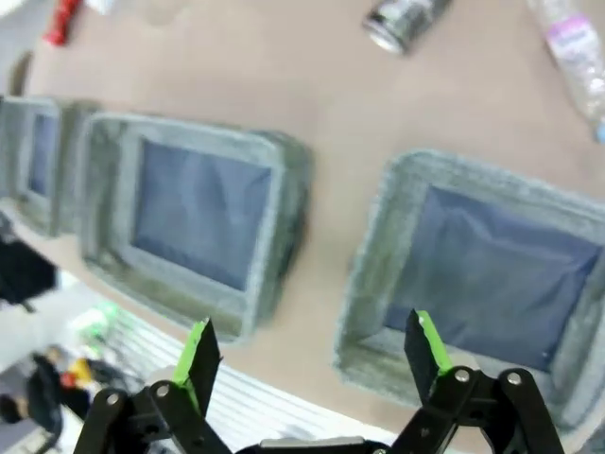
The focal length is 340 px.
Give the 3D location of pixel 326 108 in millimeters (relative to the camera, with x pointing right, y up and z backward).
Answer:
(30, 135, -354)

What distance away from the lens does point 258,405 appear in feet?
2.072

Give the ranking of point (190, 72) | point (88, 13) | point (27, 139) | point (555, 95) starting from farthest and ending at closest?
1. point (27, 139)
2. point (88, 13)
3. point (190, 72)
4. point (555, 95)

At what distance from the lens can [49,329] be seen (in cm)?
60.4

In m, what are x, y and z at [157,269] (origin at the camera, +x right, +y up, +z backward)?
(-0.199, -0.049, -0.461)

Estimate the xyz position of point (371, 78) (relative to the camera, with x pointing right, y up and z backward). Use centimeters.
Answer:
(7.6, 16.2, -33.2)

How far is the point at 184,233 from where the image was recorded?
43.7 centimetres

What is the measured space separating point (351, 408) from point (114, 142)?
0.474 metres

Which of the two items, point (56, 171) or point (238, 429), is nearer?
point (56, 171)

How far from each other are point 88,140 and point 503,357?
1.849 ft

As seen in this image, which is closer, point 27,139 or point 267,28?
point 267,28

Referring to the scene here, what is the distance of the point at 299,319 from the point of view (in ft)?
1.328

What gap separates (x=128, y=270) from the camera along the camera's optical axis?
45.7 cm

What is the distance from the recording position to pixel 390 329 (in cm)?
35.9

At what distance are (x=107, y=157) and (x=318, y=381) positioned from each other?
40.9 centimetres

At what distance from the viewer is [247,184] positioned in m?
0.393

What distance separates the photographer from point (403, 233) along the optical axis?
33.8 centimetres

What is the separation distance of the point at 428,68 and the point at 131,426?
0.368 m

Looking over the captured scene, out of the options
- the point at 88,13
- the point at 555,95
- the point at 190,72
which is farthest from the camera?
the point at 88,13

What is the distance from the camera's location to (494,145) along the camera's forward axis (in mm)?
300

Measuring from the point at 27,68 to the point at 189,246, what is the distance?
64.3 centimetres

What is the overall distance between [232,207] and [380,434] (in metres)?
0.472

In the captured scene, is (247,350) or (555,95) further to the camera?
(247,350)
